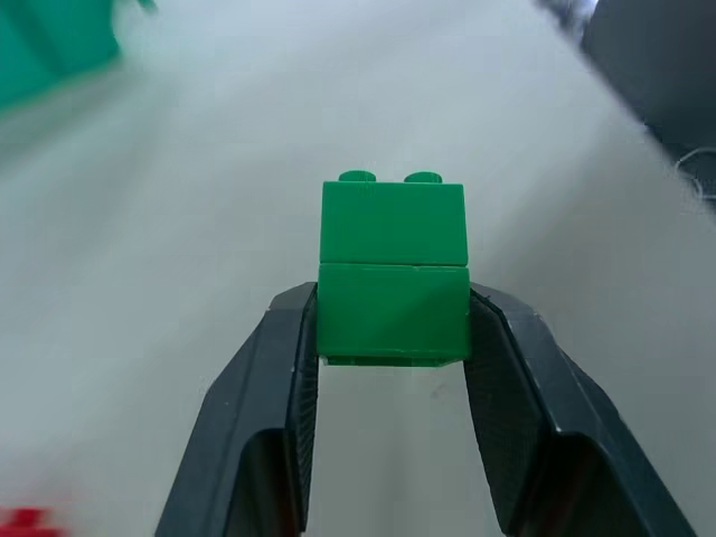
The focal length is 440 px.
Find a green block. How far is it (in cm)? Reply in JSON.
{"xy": [384, 313], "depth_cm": 9.1}
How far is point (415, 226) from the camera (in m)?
0.097
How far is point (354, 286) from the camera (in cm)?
9.3
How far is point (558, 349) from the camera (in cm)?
6.9
